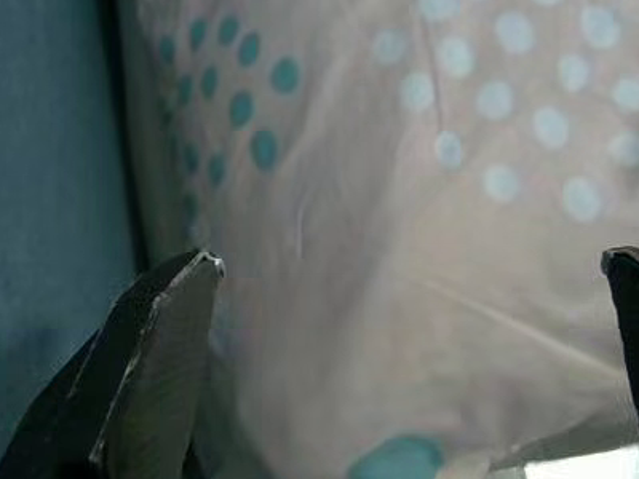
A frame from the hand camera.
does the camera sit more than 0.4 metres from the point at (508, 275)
No.

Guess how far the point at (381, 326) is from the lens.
About 0.226 metres.

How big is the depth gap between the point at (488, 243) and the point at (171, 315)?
About 0.127 metres.

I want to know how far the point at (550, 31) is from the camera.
About 0.227 metres.

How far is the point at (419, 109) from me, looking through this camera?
About 0.230 metres.

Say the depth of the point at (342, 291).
About 0.232 metres.

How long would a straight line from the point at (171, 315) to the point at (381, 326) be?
About 0.140 metres.

